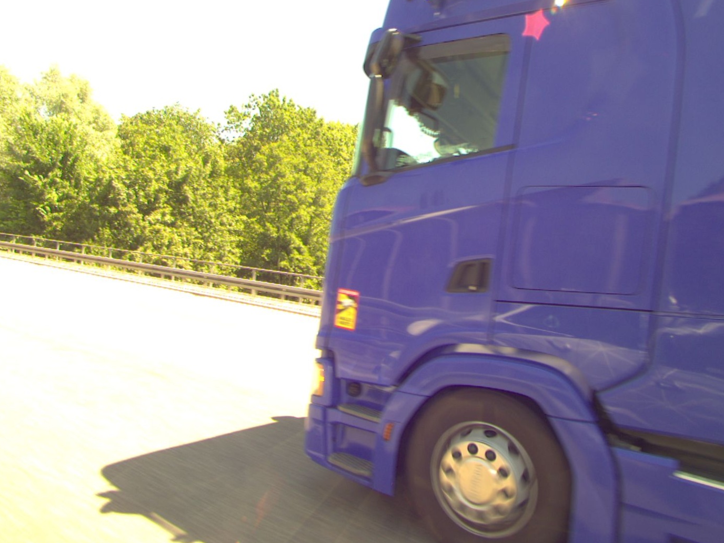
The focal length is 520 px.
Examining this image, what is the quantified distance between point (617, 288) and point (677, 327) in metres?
0.31

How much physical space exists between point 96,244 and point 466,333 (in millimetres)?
31030

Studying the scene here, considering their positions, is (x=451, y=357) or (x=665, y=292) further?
(x=451, y=357)

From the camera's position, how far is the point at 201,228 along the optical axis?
3234cm

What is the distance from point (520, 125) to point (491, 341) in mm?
1142

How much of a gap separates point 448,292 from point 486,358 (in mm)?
421

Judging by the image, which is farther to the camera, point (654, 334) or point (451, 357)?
point (451, 357)

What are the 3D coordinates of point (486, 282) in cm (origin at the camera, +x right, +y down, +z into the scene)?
(70, 6, 287)

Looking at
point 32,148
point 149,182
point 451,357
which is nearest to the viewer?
point 451,357

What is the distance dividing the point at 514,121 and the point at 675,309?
121 cm

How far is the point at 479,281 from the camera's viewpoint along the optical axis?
2887 millimetres

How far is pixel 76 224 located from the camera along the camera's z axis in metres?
32.0

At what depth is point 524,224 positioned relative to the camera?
9.04ft

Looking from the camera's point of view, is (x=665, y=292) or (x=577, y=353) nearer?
(x=665, y=292)

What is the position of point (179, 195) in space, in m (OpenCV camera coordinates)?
(-11.10, -4.43, 32.38)

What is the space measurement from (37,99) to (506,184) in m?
52.3

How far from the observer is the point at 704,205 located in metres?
2.28

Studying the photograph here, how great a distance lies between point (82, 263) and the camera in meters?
24.5

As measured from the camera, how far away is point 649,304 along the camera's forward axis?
237 cm

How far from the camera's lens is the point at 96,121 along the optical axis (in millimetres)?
41493

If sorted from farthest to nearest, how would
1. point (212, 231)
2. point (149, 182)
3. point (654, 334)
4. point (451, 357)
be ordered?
point (212, 231) > point (149, 182) > point (451, 357) > point (654, 334)

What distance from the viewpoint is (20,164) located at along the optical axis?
34723 millimetres

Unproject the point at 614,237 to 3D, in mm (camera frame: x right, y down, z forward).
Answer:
(1239, -160, 2481)
